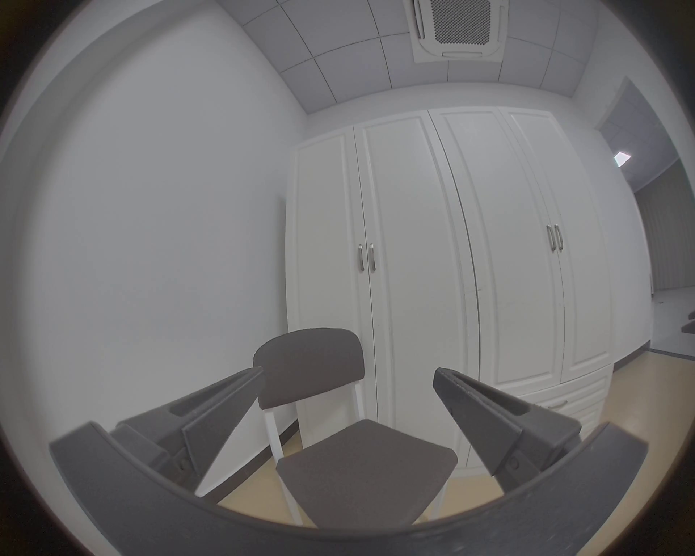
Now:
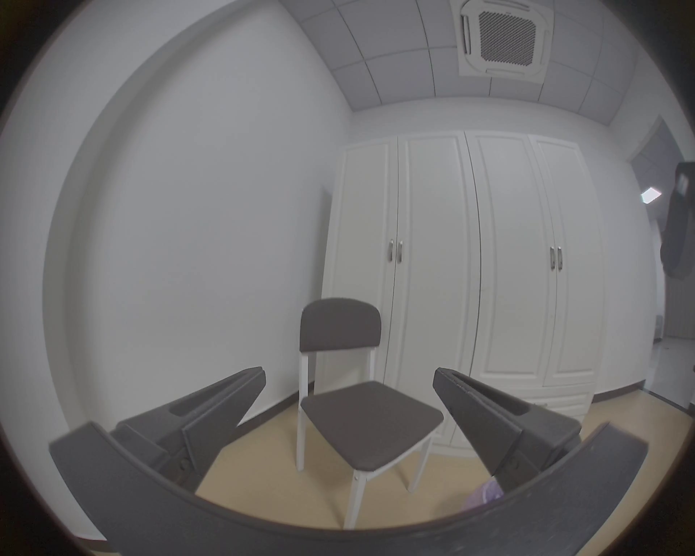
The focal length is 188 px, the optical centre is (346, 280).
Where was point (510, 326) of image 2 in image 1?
[517, 325]
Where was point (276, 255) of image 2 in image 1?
[227, 282]
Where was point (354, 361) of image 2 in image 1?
[337, 397]
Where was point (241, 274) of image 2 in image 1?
[186, 314]
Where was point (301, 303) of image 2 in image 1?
[269, 333]
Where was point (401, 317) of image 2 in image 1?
[386, 338]
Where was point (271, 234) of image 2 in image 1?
[218, 259]
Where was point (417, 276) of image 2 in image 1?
[398, 285]
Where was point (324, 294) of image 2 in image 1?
[290, 325]
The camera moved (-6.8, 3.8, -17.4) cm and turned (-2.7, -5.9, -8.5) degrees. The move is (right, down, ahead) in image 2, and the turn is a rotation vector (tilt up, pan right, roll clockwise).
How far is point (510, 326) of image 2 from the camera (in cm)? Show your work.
Match in image 1: (517, 325)
Lens distortion: too large to triangulate
Depth ≈ 65.6 cm
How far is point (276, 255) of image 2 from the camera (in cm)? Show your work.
Match in image 1: (227, 282)
Lens distortion: too large to triangulate
Depth ≈ 101.2 cm
